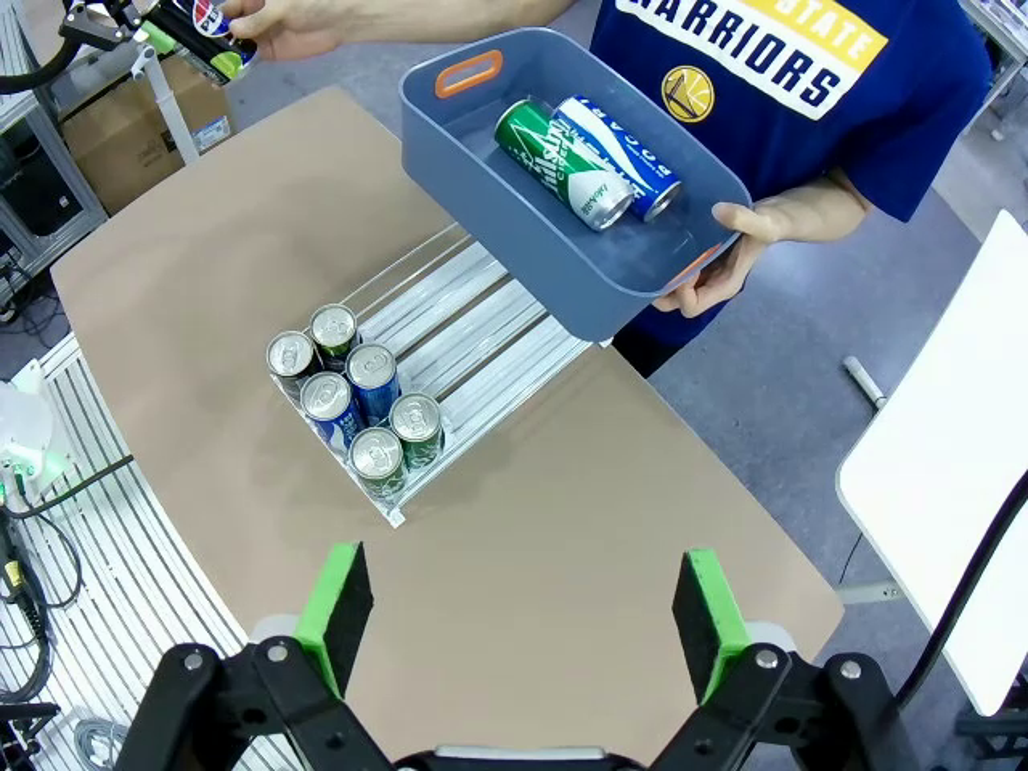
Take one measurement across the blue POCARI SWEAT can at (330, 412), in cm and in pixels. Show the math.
Actual size ≈ 4.4 cm
Edges: (315, 423), (351, 398)
Size in the image = √((351 - 315)² + (423 - 398)²) = 44 px
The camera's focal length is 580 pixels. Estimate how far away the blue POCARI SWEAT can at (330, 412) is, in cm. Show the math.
Depth = focal length · actual size / size in the image = 580 · 4.4 / 44 = 58.0 cm
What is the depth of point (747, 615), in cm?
66.6
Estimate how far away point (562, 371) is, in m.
0.75
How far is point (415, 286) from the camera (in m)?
0.76
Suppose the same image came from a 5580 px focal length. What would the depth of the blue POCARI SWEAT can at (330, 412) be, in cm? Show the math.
Depth = focal length · actual size / size in the image = 5580 · 4.4 / 44 = 558.0 cm
